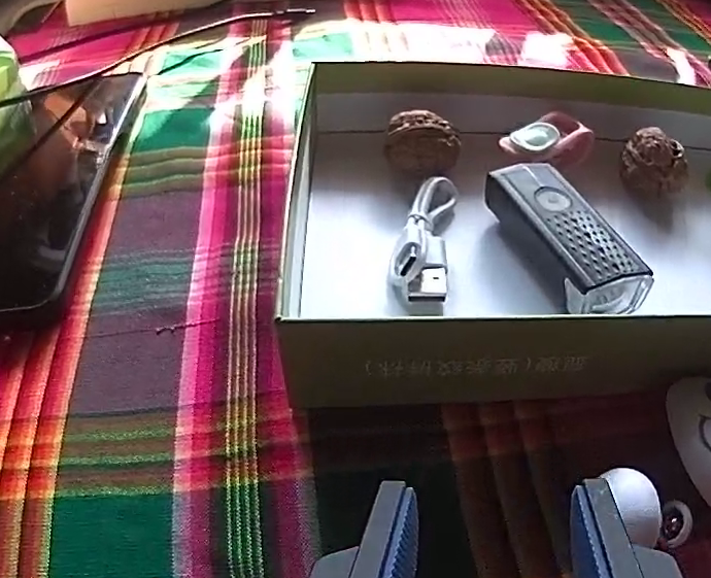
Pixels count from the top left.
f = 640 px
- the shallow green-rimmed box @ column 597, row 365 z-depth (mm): 160
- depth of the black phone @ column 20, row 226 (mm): 227
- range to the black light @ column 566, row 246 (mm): 186
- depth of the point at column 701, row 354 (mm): 158
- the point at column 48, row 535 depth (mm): 149
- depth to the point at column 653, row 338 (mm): 153
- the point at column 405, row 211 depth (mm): 233
